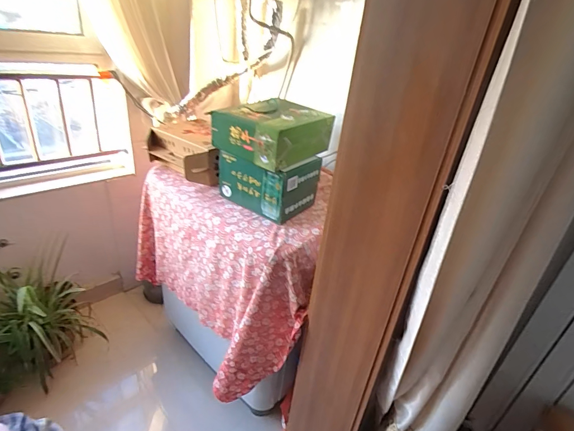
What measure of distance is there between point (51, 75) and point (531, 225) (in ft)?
5.320

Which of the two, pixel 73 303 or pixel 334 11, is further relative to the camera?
pixel 73 303

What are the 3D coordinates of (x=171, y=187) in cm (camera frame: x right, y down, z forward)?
(-41.9, -10.0, 120.6)

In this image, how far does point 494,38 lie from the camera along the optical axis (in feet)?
1.622

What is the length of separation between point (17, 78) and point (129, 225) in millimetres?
724

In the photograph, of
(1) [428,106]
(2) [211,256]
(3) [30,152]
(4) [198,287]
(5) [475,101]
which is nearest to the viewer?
(5) [475,101]

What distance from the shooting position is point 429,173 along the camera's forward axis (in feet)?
2.088

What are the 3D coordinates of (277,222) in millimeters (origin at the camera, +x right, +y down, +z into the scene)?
(-29, 22, 1029)

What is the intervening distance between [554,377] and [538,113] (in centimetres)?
88.1

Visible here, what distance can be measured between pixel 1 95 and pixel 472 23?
1552 mm

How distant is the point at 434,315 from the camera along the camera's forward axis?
767 millimetres

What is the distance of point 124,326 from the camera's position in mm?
1799

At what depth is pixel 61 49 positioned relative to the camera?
1.305 meters

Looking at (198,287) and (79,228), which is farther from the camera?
(79,228)

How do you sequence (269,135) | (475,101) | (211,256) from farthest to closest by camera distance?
(211,256) → (269,135) → (475,101)

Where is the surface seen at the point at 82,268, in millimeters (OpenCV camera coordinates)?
(-979, 255, 1589)

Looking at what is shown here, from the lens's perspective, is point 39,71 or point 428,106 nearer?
point 428,106

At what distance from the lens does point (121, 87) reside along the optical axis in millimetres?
1481

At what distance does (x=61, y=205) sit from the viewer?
148.2cm

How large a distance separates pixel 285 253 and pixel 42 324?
110.2 cm

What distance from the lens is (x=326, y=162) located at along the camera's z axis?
1345 mm

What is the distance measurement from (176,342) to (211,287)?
0.838 m

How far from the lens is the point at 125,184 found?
1.606m
